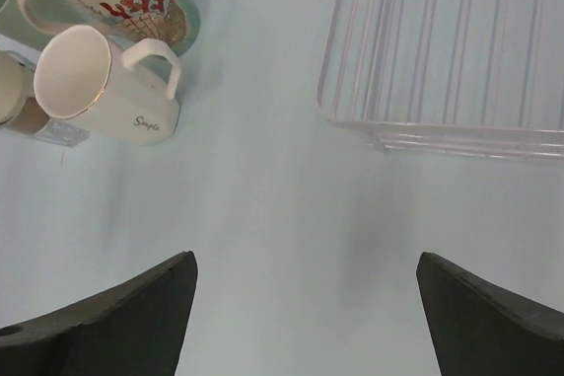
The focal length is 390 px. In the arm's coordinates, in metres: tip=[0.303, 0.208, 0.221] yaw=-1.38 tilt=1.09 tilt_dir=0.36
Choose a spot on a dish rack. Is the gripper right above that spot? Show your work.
Dish rack: pixel (476, 67)
Going straight down, the gripper lands at: (381, 276)
Error right in the image ≈ 0.091 m
Error up in the image ≈ 0.176 m
Image right, in the arm's axes = (cos(yaw), sin(yaw)) = (cos(-1.38), sin(-1.38)) = (0.190, -0.982)
Image up, in the arm's axes = (-sin(yaw), cos(yaw)) = (0.982, 0.190)
Move = error right × image right + error up × image up = 0.091 × (0.190, -0.982) + 0.176 × (0.982, 0.190) = (0.190, -0.056) m
New position = tip + move = (0.303, 0.208) + (0.190, -0.056) = (0.493, 0.152) m
Distance to move = √(0.190² + (-0.056)²) = 0.198 m
Lined up (within 0.02 m)? 0.198 ≥ 0.02, so no
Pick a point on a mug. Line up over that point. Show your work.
Mug: pixel (125, 93)
Going straight down, the gripper lands at: (381, 276)
Error right in the image ≈ -0.197 m
Error up in the image ≈ 0.156 m
Image right, in the arm's axes = (cos(yaw), sin(yaw)) = (cos(-1.38), sin(-1.38)) = (0.190, -0.982)
Image up, in the arm's axes = (-sin(yaw), cos(yaw)) = (0.982, 0.190)
Move = error right × image right + error up × image up = -0.197 × (0.190, -0.982) + 0.156 × (0.982, 0.190) = (0.116, 0.223) m
New position = tip + move = (0.303, 0.208) + (0.116, 0.223) = (0.419, 0.431) m
Distance to move = √(0.116² + 0.223²) = 0.251 m
Lined up before moving (within 0.02 m)? 0.251 ≥ 0.02, so no
